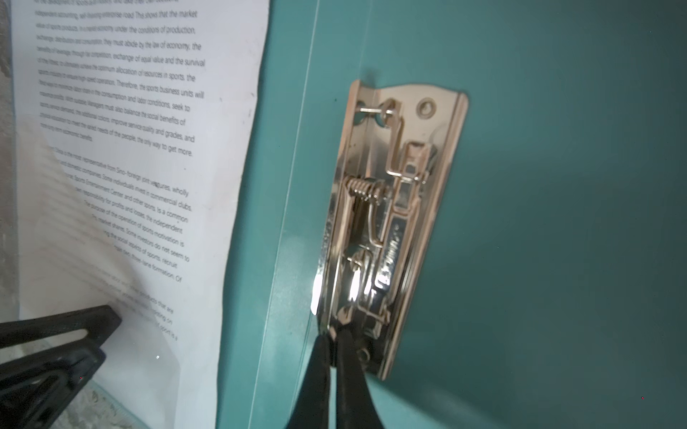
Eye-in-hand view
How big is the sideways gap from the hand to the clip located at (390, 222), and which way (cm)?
2.2cm to the right
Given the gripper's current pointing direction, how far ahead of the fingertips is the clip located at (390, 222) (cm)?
0.6cm
